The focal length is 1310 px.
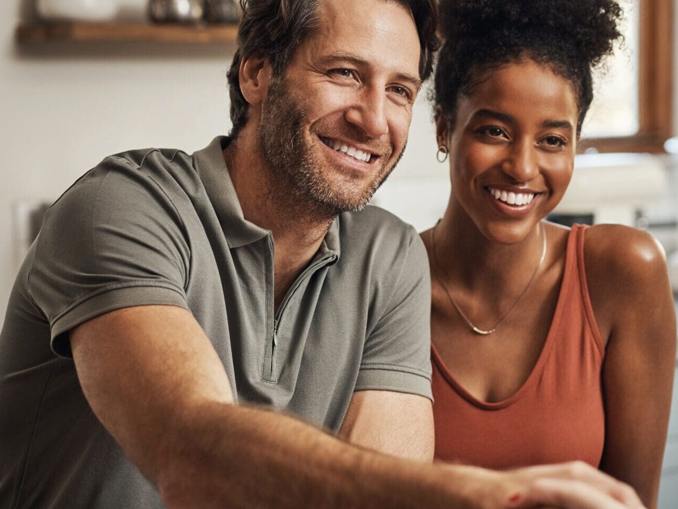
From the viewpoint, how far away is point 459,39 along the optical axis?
198cm

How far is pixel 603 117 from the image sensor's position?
162 inches

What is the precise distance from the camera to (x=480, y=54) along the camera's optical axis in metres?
1.94

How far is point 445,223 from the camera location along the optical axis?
2111mm

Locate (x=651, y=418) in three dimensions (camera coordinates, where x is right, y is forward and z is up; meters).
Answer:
(0.47, 1.95, -0.25)

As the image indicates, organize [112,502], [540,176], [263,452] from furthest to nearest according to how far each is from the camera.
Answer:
1. [540,176]
2. [112,502]
3. [263,452]

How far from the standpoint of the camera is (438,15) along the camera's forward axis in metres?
1.87

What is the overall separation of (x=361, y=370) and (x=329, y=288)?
0.12 m

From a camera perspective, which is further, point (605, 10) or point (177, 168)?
point (605, 10)

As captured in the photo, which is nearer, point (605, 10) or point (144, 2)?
point (605, 10)

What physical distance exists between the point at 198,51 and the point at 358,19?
1.11 metres

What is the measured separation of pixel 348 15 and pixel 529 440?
670mm

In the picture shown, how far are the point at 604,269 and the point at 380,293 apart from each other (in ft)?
1.41

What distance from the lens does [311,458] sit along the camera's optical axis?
117 centimetres

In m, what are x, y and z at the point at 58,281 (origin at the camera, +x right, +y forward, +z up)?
(-0.31, 1.47, -0.03)

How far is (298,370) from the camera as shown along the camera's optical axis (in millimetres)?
1705

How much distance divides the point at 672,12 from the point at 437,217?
1.51m

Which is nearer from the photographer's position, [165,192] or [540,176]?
[165,192]

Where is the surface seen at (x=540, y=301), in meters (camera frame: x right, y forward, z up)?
(0.32, 2.04, -0.07)

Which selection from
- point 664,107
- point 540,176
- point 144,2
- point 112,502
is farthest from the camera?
point 664,107

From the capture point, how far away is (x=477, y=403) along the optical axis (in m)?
1.94

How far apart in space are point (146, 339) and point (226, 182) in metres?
0.40

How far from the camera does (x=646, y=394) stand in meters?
1.97
